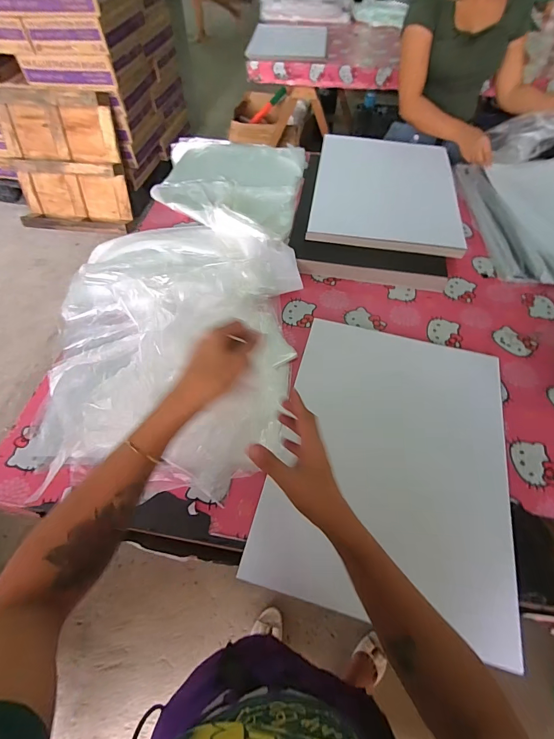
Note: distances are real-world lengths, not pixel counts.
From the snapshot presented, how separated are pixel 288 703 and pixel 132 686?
117.2cm

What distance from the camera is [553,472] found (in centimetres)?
61.4

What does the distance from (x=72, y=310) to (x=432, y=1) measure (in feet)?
4.430

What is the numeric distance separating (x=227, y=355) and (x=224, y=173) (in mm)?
969

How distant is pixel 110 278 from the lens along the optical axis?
83.1cm

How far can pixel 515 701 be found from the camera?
1233mm

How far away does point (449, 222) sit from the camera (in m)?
0.922

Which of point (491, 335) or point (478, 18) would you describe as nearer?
point (491, 335)

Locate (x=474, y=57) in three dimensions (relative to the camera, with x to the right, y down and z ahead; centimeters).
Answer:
(64.0, -100.9, 114.7)

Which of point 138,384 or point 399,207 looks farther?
point 399,207

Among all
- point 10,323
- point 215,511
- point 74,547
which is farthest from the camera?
point 10,323

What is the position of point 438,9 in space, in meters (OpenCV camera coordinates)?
(0.481, -1.074, 1.059)

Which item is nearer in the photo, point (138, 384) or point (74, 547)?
point (74, 547)

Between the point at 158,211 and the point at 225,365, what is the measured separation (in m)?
0.847

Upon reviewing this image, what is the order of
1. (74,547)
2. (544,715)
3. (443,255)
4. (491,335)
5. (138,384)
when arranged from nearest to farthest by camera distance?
(74,547), (138,384), (491,335), (443,255), (544,715)

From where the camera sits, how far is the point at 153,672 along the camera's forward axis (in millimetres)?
1165

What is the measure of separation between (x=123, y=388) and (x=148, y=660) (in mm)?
1113

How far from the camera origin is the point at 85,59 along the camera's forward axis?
6.750 feet

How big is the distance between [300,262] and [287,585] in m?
0.705

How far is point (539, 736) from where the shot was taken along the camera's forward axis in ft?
3.854

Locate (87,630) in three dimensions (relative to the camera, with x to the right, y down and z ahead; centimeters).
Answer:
(-64.0, 88.5, 120.1)

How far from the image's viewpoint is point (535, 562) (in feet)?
1.736

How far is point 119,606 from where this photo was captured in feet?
4.114
